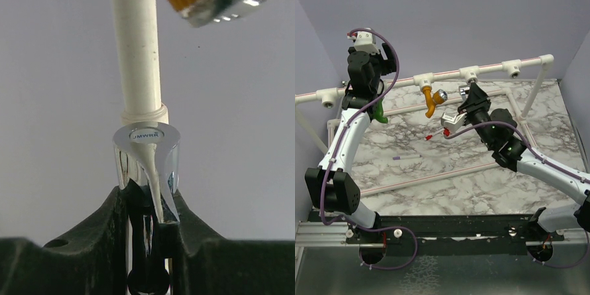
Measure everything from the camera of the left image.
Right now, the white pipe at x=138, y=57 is 7.4 centimeters from the gripper tips.
